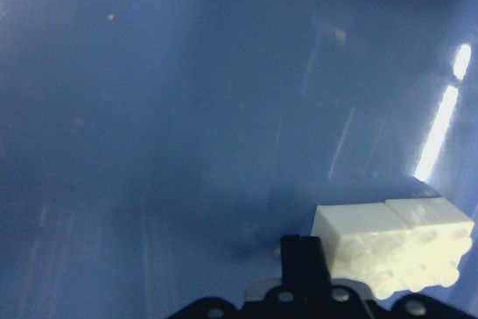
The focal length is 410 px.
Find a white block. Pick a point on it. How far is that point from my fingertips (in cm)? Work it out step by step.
Where the fingertips would meet: at (299, 262), depth ≈ 16.0 cm
White block: at (395, 245), depth ≈ 15.2 cm
Ahead = object depth - fingertip depth = 15.2 - 16.0 = -0.8 cm
Right of the fingertips ≈ 3.5 cm
Down from the fingertips ≈ -0.9 cm
Distance = sqrt(ahead^2 + right^2 + down^2) = sqrt((-0.8)^2 + 3.5^2 + (-0.9)^2) = 3.7 cm
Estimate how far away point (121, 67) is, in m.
0.117
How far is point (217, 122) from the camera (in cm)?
13.3
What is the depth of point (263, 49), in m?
0.129
